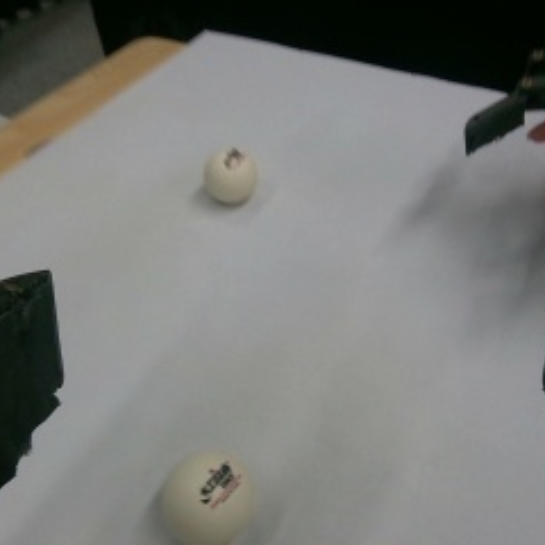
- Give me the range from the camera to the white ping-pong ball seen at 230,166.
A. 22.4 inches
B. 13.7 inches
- B
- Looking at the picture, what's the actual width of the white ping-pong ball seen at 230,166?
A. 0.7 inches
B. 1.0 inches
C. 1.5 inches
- C
